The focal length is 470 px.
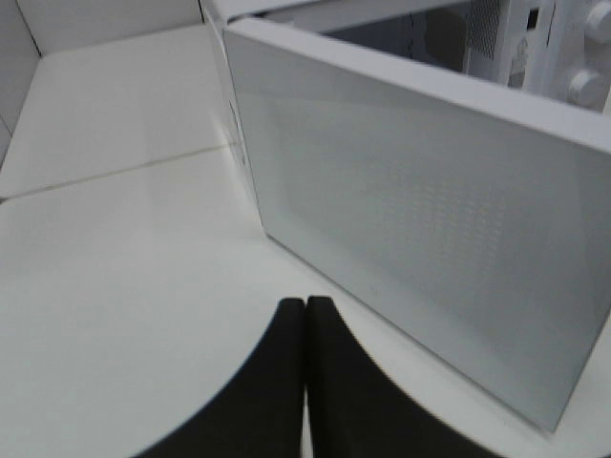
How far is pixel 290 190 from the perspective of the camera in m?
0.475

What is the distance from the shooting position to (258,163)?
19.38 inches

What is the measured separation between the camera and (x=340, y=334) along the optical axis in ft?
0.317

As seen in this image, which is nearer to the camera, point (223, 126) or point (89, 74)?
point (223, 126)

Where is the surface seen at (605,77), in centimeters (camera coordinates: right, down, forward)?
(32.5, -14.0, 51.1)

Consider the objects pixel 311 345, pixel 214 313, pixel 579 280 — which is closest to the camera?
pixel 311 345

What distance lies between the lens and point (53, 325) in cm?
49.3

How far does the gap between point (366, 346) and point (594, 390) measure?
187mm

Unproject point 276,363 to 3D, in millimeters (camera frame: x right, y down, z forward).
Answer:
(-5, 28, 85)

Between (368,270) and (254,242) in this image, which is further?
(254,242)

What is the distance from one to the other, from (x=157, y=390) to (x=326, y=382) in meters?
0.393

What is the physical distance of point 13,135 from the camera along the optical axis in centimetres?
80.7

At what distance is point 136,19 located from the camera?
42.62 inches

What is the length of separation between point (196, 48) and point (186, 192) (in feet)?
1.651

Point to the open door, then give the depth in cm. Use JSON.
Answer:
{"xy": [430, 218], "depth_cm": 33.5}

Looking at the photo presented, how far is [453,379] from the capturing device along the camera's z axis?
407 mm

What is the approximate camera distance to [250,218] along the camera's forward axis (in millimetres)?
593

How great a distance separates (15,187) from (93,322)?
12.54 inches
